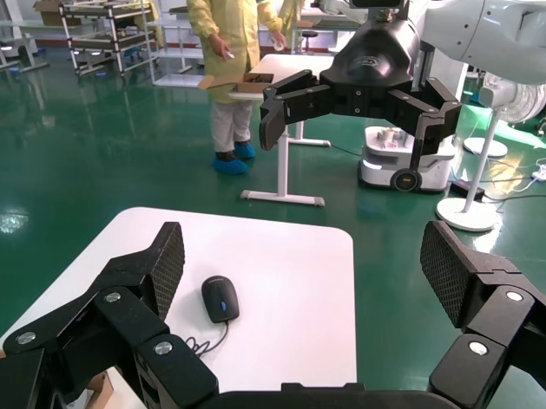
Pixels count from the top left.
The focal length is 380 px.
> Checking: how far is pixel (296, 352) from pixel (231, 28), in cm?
175.9 cm
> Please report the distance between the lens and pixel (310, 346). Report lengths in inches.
25.3 in
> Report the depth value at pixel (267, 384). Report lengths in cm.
57.7 cm
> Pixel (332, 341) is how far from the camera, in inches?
25.6 in
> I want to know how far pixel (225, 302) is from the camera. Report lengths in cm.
67.1 cm
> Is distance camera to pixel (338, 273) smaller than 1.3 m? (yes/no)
yes
